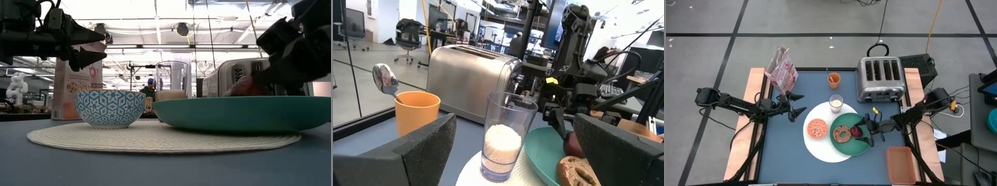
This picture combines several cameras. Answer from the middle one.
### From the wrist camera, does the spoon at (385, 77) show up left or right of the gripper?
Left.

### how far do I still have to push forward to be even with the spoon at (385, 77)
17.3 centimeters.

